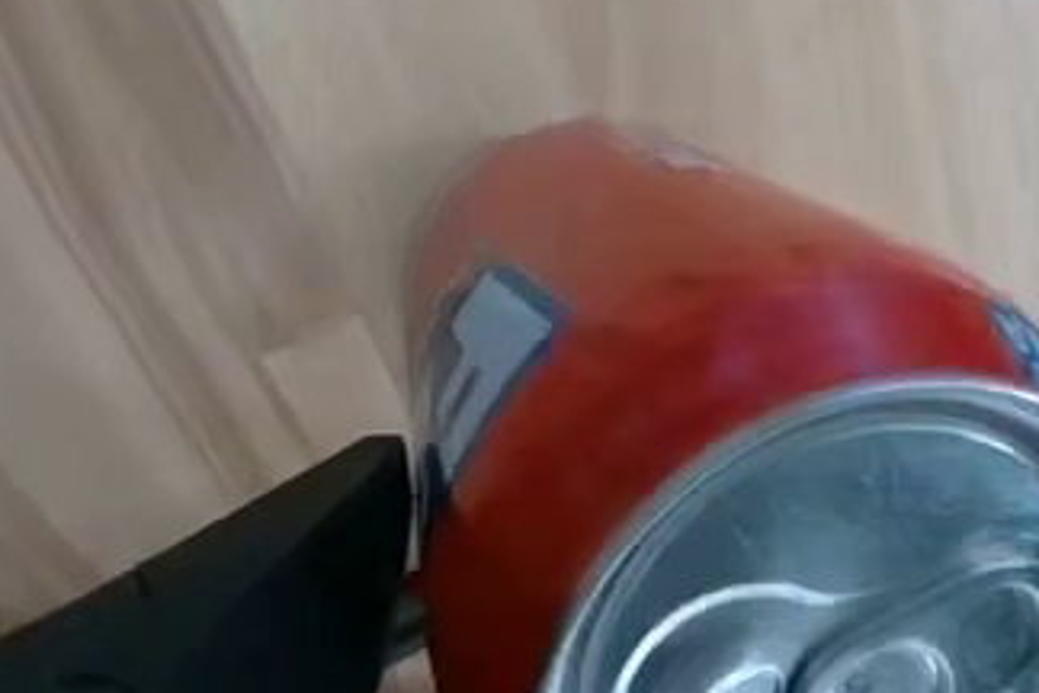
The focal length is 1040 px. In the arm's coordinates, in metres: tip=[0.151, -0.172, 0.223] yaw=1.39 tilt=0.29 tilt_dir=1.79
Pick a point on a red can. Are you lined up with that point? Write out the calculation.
Red can: at (649, 303)
Spot straight below the gripper: (775, 478)
Offset right in the image ≈ -0.017 m
Offset up in the image ≈ 0.022 m
Image right, in the arm's axes = (cos(yaw), sin(yaw)) = (cos(1.39), sin(1.39)) = (0.180, 0.984)
Image up, in the arm's axes = (-sin(yaw), cos(yaw)) = (-0.984, 0.180)
Move = offset right * image right + offset up * image up = -0.017 * (0.180, 0.984) + 0.022 * (-0.984, 0.180) = (-0.025, -0.013) m
New position = tip + move = (0.151, -0.172) + (-0.025, -0.013) = (0.126, -0.185) m
Distance to move = sqrt((-0.025)^2 + (-0.013)^2) = 0.028 m
Lined up (within 0.02 m)? 0.028 >= 0.02, so no
